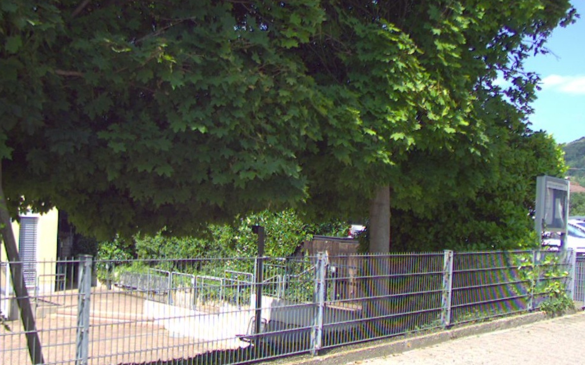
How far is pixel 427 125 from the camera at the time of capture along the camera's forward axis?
731 cm

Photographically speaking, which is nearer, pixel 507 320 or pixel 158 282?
pixel 507 320

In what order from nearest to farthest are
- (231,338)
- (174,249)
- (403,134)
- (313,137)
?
(313,137) < (403,134) < (231,338) < (174,249)

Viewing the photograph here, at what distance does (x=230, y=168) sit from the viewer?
517cm

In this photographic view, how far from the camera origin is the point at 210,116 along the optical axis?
4.68 metres

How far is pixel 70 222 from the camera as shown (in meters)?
6.02

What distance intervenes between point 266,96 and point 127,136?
4.03 feet

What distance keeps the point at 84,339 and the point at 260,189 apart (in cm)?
1099

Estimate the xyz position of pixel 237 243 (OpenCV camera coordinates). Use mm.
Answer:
(-1662, 1765, 18897)

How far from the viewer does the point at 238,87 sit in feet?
15.4

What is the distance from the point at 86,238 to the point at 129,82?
2.55 m

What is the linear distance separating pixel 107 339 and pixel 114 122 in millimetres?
11184

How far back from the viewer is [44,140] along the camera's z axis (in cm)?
425

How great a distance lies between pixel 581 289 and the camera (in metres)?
11.2

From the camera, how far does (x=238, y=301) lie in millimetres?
18114

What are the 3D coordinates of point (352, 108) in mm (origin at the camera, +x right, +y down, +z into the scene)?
(517, -654, 6124)

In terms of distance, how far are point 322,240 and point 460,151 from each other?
366 inches

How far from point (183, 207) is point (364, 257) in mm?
1830

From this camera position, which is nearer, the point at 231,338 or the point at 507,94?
the point at 507,94

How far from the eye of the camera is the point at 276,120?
5.34 meters

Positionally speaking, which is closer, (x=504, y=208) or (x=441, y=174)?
(x=441, y=174)

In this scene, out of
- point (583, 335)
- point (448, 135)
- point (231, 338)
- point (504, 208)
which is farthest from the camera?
point (231, 338)

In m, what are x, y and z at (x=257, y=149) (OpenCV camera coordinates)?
(-0.30, -0.25, 5.22)
